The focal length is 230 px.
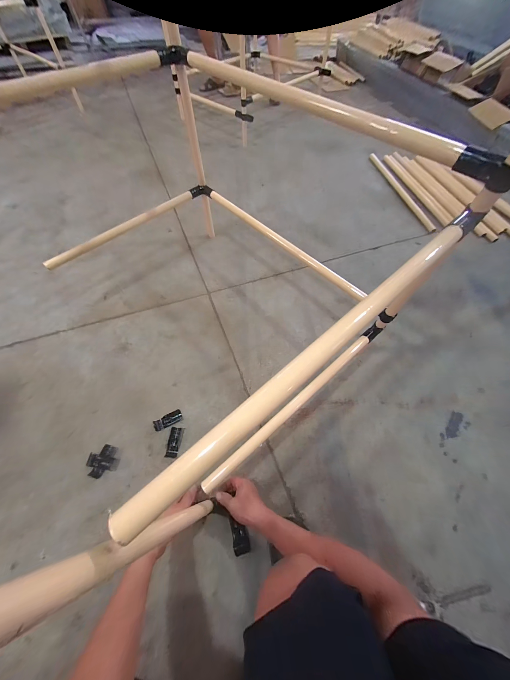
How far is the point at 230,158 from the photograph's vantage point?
1.538 metres

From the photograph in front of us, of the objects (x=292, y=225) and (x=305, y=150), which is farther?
(x=305, y=150)

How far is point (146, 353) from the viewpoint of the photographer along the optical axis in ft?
2.621

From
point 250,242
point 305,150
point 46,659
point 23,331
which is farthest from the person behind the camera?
point 305,150

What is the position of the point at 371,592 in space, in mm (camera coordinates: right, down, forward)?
(173, 375, 343)

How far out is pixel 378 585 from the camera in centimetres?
34.7

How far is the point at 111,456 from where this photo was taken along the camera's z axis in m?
0.644

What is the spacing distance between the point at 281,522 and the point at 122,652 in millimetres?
286

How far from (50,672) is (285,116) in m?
2.983

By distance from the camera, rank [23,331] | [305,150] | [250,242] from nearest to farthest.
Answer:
[23,331], [250,242], [305,150]

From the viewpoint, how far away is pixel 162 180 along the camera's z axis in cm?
143.1

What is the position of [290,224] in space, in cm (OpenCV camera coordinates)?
(18.6, -60.3, 120.9)

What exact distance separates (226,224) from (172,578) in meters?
1.312

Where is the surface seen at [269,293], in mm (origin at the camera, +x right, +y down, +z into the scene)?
(59, -192, 948)

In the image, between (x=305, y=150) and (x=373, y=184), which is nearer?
(x=373, y=184)

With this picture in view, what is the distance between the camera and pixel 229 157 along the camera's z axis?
60.66 inches

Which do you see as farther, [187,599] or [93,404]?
[93,404]

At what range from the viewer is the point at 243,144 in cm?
165.6

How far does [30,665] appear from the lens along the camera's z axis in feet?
1.618

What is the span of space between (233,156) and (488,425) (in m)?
1.933

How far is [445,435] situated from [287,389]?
75.1 cm

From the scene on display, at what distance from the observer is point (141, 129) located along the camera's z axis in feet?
5.973

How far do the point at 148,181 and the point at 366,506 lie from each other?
1.895 m
